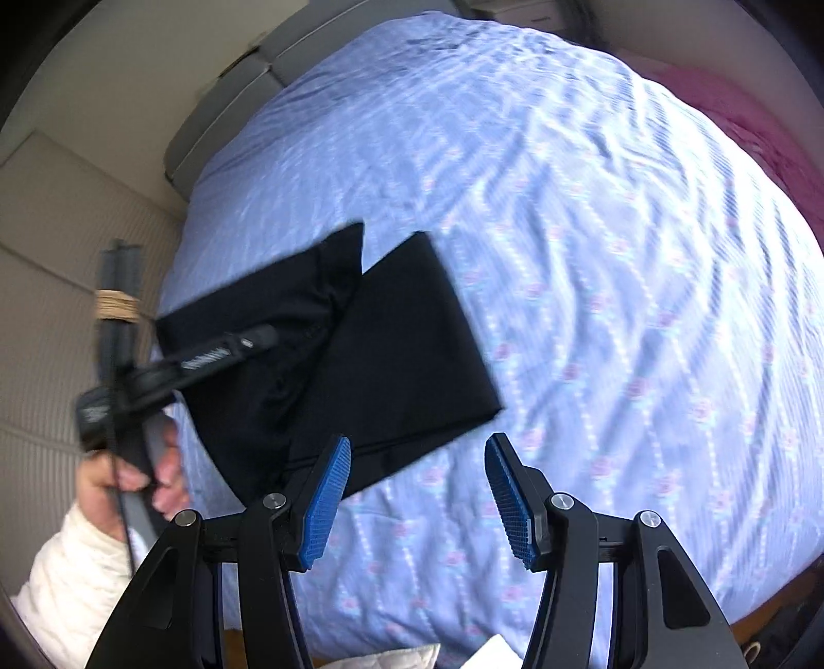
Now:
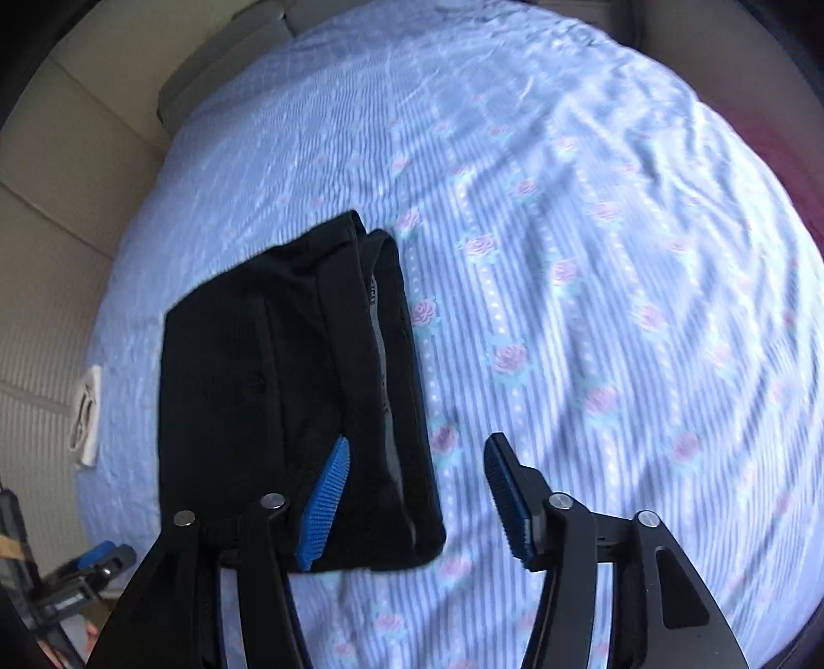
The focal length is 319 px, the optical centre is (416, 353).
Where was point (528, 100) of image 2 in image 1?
[509, 119]
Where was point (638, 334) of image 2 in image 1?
[612, 258]
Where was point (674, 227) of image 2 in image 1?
[626, 186]
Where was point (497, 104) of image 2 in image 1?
[487, 127]
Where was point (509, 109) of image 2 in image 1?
[497, 130]
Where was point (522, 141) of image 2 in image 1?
[511, 153]
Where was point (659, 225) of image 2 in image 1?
[616, 188]
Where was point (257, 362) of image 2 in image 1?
[358, 333]
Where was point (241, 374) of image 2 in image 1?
[345, 346]
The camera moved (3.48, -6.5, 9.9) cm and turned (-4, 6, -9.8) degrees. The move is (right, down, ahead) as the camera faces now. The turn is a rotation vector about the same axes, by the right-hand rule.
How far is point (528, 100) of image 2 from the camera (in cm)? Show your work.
Match in image 1: (509, 119)
Lens distortion: too large to triangulate
Estimated depth ≈ 24.9 cm
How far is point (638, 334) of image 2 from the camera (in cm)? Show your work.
Match in image 1: (612, 258)
Lens distortion: too large to triangulate
Estimated depth ≈ 16.0 cm
